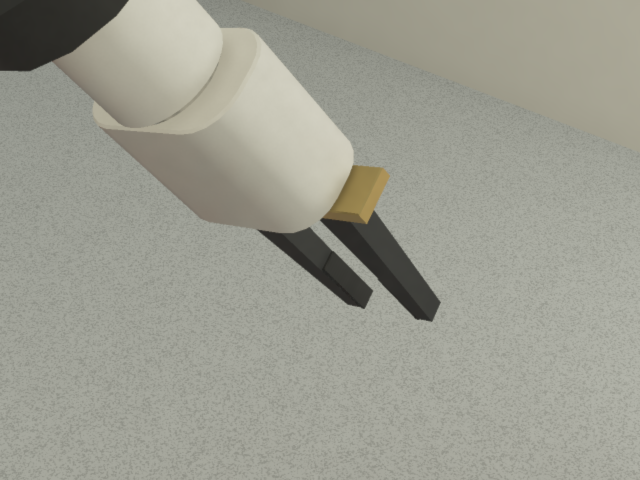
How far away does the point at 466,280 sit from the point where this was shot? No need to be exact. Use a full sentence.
In camera coordinates, the point at 466,280 has a depth of 8 feet.
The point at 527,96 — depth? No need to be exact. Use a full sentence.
The camera is separated from the point at 527,96 by 11 feet.
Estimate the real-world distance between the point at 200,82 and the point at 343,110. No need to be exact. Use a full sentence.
The Euclidean distance from the point at 200,82 to the point at 343,110 measures 9 feet.
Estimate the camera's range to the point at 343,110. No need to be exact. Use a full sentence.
From where the picture was taken, the point at 343,110 is about 10 feet away.
